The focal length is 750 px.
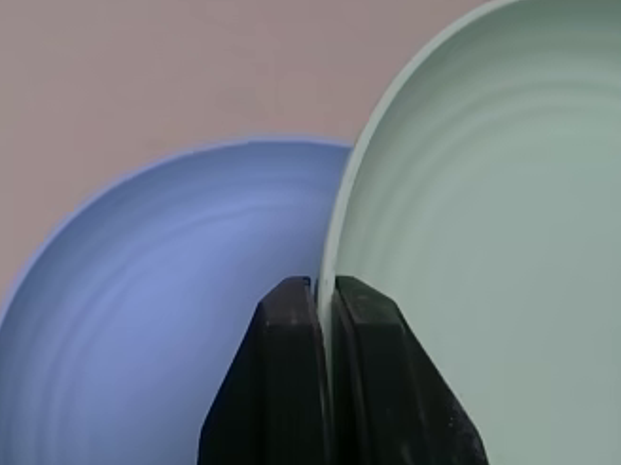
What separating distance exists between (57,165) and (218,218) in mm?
61

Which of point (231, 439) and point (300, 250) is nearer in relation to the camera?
point (231, 439)

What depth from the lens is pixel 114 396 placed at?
0.193 m

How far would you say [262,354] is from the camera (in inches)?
3.77

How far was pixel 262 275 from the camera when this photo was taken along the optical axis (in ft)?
0.761

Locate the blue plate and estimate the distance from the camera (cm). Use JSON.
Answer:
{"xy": [139, 327], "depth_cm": 20.8}

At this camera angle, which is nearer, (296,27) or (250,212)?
(250,212)

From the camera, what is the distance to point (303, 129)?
291 mm

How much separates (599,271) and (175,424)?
0.364 ft

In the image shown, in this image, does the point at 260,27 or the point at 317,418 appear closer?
the point at 317,418

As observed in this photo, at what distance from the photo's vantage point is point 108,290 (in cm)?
20.9

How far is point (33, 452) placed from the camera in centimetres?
17.3

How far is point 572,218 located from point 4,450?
14.1 centimetres

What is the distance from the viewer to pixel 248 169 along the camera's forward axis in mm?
242

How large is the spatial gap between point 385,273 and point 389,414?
0.062m

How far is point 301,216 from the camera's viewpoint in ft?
0.812

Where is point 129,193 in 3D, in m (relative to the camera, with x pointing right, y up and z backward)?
(-0.054, 0.011, -0.218)

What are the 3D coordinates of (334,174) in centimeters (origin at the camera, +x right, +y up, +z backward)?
(0.8, 1.9, -25.3)
